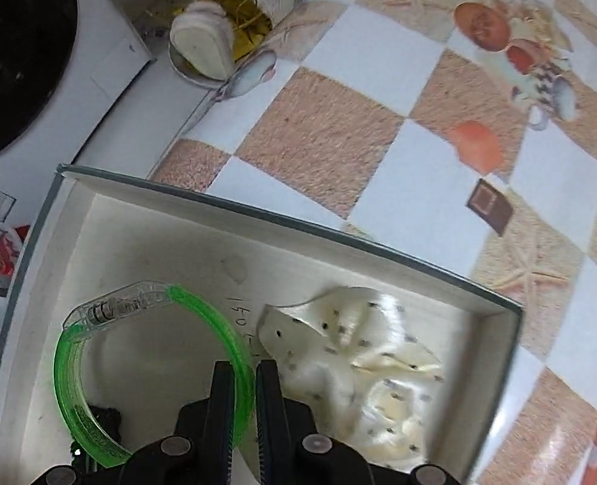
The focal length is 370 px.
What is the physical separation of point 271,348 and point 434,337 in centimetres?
7.2

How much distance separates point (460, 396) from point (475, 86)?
165 mm

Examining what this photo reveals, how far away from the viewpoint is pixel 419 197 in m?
0.17

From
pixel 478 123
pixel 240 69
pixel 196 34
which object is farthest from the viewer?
pixel 196 34

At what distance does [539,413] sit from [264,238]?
16.3cm

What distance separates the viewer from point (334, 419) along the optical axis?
11.3 cm

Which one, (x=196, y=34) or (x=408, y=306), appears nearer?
(x=408, y=306)

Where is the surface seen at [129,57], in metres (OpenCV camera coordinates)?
(-0.407, -0.485, 0.794)

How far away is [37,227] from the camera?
5.58 inches

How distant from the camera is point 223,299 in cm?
15.9

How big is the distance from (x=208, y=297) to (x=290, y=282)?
0.04 meters

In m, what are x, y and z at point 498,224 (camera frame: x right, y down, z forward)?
(0.101, -0.011, 0.167)

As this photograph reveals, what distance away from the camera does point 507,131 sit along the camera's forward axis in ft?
0.59

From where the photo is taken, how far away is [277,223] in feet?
0.45

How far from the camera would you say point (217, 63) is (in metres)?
0.76

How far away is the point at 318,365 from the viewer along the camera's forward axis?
0.395 feet

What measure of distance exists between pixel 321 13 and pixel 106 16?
721mm

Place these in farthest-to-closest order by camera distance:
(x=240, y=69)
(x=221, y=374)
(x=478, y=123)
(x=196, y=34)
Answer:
1. (x=196, y=34)
2. (x=240, y=69)
3. (x=478, y=123)
4. (x=221, y=374)

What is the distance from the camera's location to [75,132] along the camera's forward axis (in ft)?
2.48

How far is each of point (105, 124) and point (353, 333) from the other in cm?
96.1

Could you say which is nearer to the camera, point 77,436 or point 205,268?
point 77,436

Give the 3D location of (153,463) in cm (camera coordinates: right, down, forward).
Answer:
(-2.9, 4.6, 6.3)

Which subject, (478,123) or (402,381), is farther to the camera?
(478,123)
